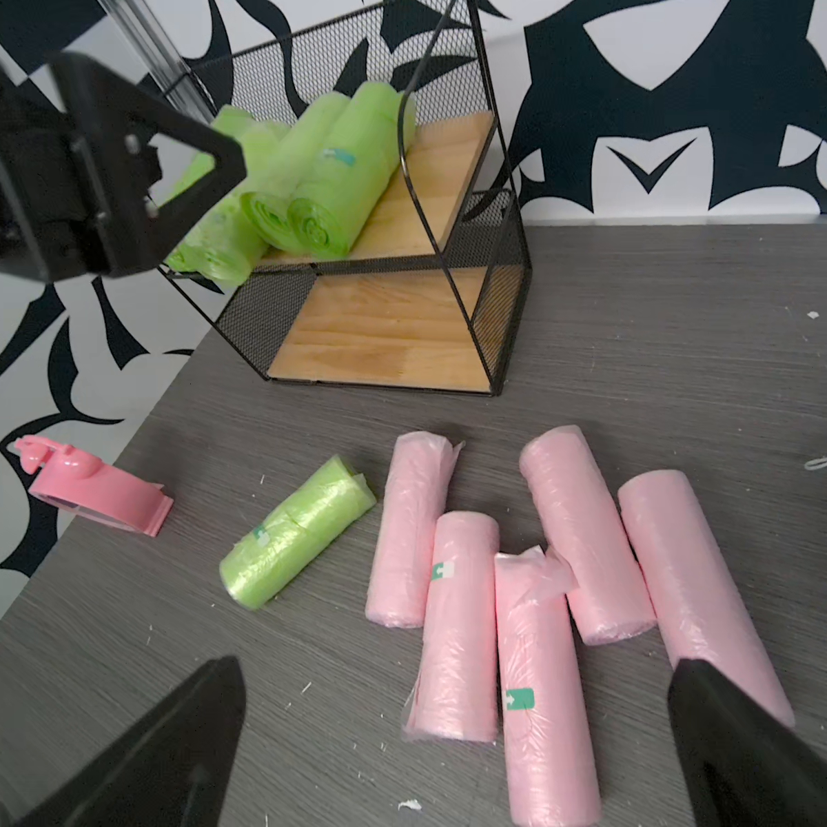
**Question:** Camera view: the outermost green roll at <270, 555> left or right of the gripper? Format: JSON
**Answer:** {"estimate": "left"}

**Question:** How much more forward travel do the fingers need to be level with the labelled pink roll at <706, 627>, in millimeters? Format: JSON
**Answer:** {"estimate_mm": 122}

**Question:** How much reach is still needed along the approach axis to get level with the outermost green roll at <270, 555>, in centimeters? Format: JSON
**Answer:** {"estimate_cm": 23.2}

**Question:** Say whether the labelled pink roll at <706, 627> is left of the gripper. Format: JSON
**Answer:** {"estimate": false}

